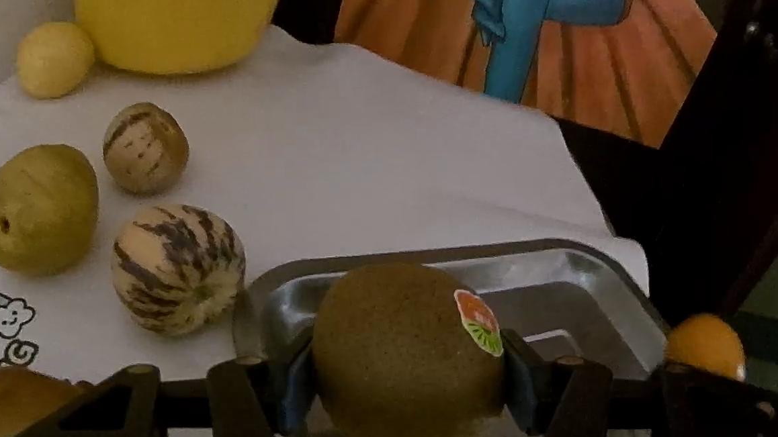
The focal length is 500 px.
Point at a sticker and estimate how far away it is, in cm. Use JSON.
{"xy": [477, 317], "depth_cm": 13.2}
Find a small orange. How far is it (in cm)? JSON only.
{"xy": [705, 345], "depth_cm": 15.6}
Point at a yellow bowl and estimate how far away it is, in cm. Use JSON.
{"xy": [197, 17], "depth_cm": 30.5}
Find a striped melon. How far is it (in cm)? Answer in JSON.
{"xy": [178, 257], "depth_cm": 15.8}
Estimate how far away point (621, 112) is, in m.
0.77
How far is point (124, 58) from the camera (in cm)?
31.2
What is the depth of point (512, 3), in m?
0.66
